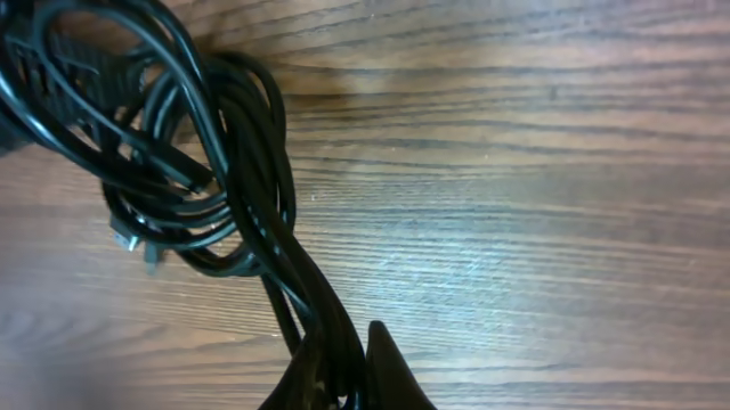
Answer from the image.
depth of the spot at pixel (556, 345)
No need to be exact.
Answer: 19 cm.
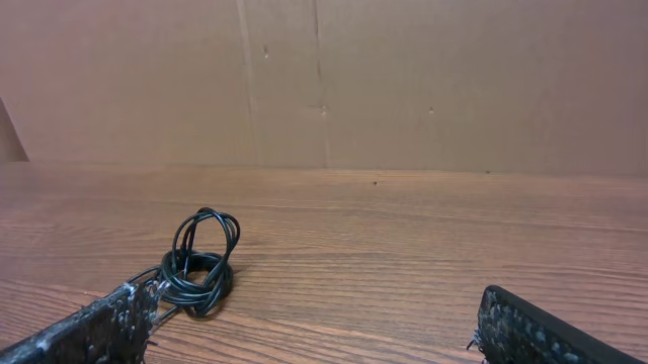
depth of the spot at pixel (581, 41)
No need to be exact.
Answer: 48 cm.
